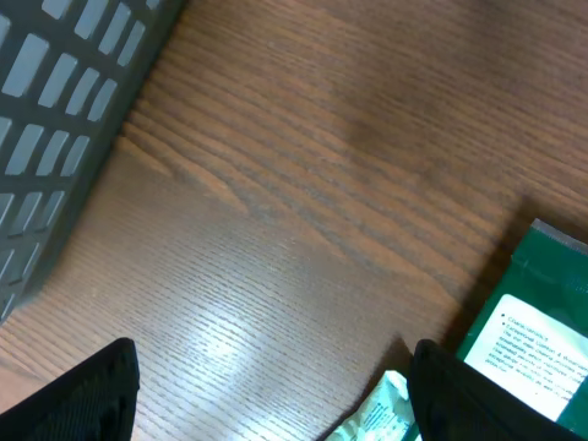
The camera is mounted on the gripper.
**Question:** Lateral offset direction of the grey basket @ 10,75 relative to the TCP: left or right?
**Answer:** The answer is left.

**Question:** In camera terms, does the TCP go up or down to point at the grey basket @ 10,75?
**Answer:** Up, in its own frame.

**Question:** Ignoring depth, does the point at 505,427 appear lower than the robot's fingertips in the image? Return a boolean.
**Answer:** True.

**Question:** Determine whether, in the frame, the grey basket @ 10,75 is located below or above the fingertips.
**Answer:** The grey basket @ 10,75 appears above the fingertips in the frame.

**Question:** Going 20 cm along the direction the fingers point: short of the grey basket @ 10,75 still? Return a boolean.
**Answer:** false

